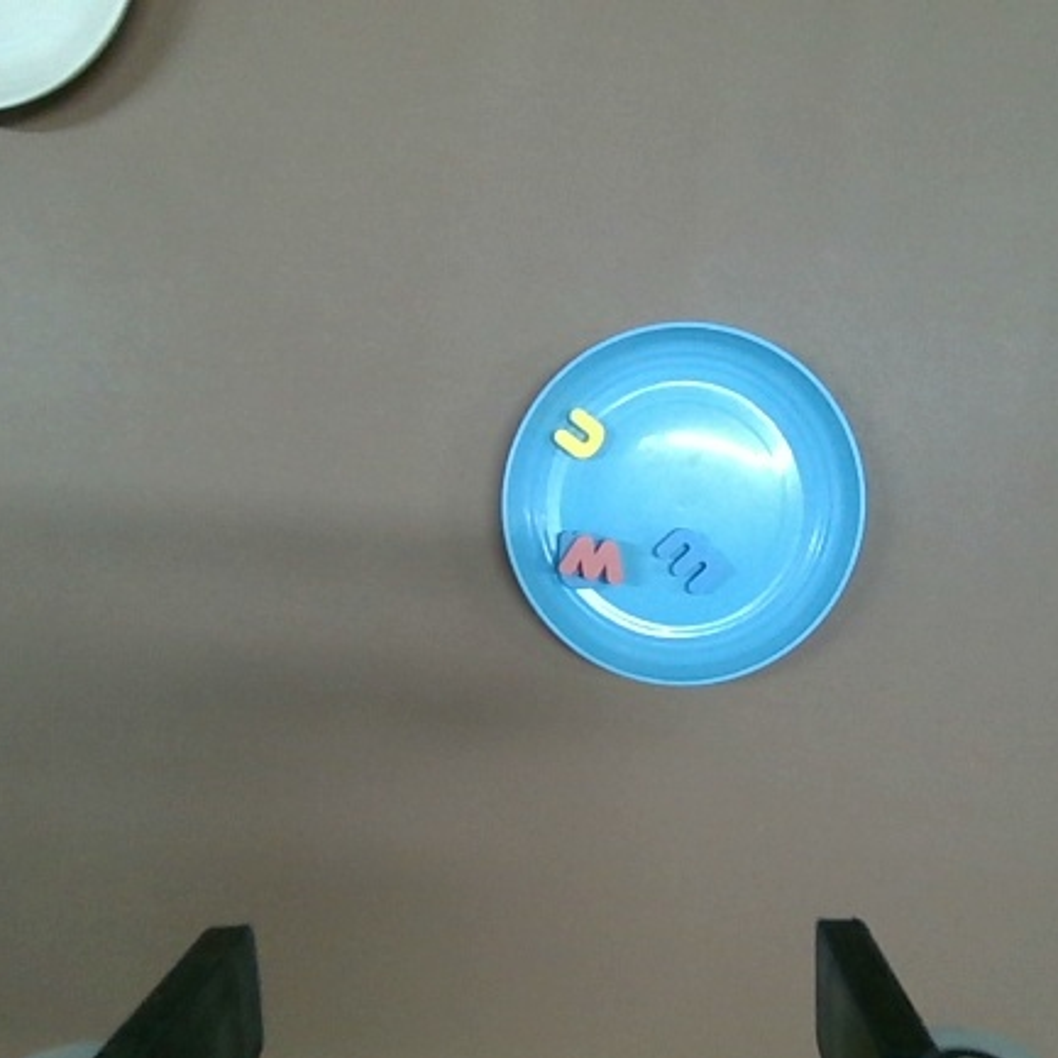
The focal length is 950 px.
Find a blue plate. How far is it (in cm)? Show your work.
Position in the image: (685, 494)
Opposite edges: (684, 323), (684, 685)
Size in the image = 685 − 323 = 362 px
Actual size ≈ 19.6 cm
Depth = focal length × actual size ÷ size in the image = 950 × 19.6 ÷ 362 = 51.4 cm
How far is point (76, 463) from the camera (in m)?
0.539
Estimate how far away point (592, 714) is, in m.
0.553
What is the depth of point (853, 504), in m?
0.510
